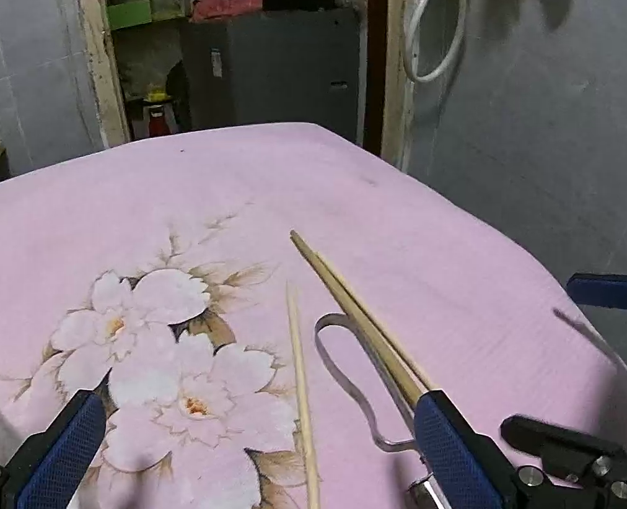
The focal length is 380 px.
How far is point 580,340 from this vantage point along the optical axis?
194mm

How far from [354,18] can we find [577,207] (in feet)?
3.023

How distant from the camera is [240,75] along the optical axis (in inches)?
40.79

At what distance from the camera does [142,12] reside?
136.0 centimetres

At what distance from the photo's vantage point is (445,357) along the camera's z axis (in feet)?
0.604

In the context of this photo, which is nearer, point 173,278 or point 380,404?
point 380,404

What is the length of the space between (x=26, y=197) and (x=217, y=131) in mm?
230

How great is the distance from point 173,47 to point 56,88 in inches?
52.35

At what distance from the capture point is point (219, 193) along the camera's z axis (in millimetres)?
308

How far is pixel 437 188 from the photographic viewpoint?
1080 millimetres

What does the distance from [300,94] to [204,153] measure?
2.996ft

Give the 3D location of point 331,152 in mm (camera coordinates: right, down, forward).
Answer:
(21, -108, 391)

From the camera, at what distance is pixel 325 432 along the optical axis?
5.98 inches

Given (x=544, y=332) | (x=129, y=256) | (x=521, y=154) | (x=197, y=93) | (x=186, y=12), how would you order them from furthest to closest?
(x=186, y=12)
(x=197, y=93)
(x=521, y=154)
(x=129, y=256)
(x=544, y=332)

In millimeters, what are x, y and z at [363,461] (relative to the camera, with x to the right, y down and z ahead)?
(24, 85, 141)

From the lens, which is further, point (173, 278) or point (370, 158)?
point (370, 158)

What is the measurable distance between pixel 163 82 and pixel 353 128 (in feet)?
3.400

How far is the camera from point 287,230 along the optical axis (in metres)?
0.272

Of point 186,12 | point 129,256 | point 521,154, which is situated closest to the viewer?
point 129,256

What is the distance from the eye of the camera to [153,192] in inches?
12.10

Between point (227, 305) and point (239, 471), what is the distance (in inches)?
3.94

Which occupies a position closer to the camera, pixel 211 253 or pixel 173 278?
pixel 173 278

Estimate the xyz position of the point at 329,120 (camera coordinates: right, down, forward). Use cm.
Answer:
(6.5, -47.2, 128.7)
